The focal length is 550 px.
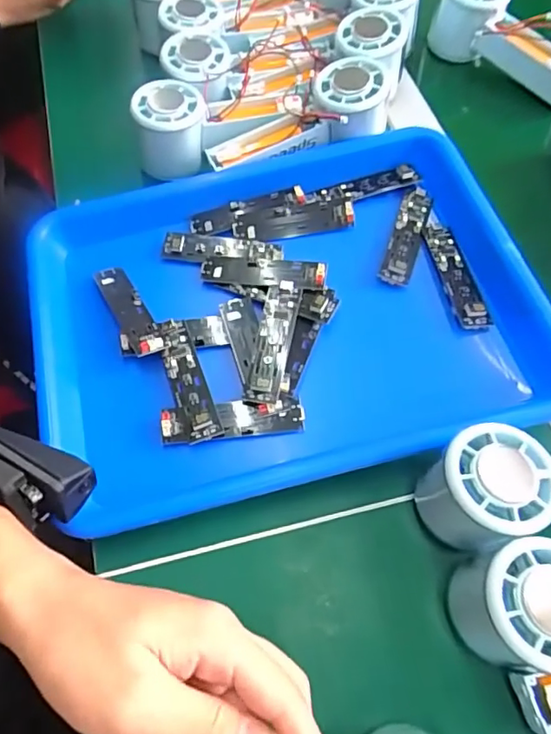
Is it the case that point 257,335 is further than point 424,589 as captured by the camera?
Yes

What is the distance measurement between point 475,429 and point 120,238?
0.299 metres

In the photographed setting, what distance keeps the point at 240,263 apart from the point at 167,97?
15.3 centimetres

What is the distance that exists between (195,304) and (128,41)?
1.143 feet

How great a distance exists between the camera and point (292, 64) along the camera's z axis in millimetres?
475

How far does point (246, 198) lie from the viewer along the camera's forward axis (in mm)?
436

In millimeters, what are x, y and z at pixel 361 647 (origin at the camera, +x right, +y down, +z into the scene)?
(46, 155, 310)

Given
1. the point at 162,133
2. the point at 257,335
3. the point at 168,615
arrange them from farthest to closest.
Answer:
the point at 162,133, the point at 257,335, the point at 168,615

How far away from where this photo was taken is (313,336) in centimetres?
38.2

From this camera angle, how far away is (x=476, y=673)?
0.302m

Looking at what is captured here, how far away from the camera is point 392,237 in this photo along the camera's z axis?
419 mm

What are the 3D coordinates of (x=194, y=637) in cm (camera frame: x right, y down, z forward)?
(-3.4, 11.1, 22.5)

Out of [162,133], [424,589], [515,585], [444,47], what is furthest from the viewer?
[444,47]

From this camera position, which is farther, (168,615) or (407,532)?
(407,532)

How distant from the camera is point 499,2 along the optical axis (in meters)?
0.481

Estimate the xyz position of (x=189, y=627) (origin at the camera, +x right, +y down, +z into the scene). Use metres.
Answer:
(-0.036, 0.108, 0.227)

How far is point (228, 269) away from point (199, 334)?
6.0 cm

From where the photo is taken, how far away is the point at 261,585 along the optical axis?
32.3 cm

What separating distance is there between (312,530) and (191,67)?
371mm

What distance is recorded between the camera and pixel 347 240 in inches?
16.70

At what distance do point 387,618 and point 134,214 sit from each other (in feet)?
1.099

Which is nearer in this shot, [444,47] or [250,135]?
[250,135]

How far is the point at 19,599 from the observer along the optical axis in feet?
0.749
